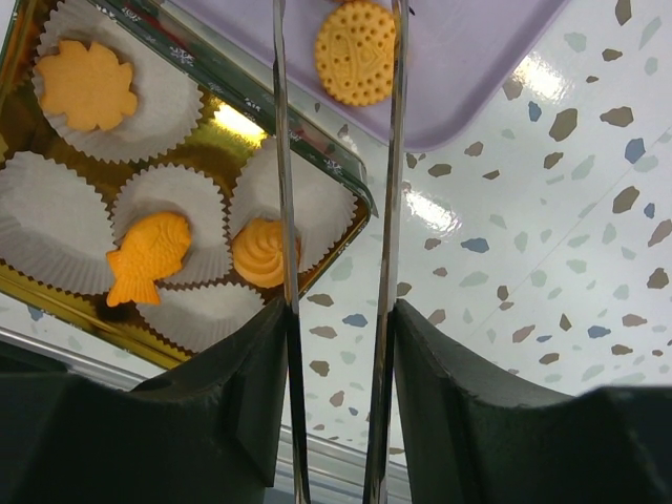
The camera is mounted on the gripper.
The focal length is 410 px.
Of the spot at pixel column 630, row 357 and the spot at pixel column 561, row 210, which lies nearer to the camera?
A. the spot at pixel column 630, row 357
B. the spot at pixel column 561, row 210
B
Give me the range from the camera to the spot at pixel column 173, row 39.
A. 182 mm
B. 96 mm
A
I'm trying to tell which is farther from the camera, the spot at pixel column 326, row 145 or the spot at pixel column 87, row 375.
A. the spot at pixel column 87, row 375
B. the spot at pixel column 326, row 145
A
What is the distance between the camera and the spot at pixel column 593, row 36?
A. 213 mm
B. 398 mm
A
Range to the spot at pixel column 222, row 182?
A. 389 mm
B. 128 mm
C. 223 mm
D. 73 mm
C
